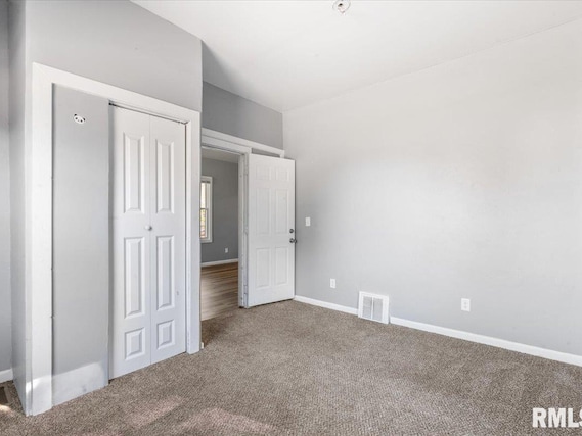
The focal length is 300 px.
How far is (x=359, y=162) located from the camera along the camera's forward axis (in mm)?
3723

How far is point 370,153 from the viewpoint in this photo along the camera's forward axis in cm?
362

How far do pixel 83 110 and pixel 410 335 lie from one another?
11.1ft

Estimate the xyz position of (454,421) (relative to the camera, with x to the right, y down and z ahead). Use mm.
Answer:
(937, 1166, 1735)

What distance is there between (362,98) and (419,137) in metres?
0.90

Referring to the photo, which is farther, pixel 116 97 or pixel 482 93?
pixel 482 93

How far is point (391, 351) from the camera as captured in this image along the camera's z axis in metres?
2.67

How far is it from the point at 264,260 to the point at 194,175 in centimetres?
181

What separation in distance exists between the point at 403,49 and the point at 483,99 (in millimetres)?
887

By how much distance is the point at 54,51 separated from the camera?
1864mm

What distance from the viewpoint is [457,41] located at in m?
2.72

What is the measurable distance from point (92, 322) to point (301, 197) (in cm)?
292

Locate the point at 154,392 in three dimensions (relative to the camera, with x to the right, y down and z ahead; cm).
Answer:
(-91, 117, 200)

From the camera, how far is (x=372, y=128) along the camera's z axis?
3.60 m

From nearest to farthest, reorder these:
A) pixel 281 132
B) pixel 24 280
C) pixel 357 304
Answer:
pixel 24 280
pixel 357 304
pixel 281 132

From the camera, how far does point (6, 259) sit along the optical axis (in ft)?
7.05

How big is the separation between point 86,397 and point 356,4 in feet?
10.9

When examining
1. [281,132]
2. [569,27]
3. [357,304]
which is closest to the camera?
[569,27]

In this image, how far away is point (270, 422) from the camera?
67.4 inches

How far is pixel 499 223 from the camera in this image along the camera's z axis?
276 centimetres

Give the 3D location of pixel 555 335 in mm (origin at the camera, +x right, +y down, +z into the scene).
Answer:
(2188, 972, 2510)

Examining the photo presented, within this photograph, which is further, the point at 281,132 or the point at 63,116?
the point at 281,132

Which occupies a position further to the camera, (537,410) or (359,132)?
(359,132)
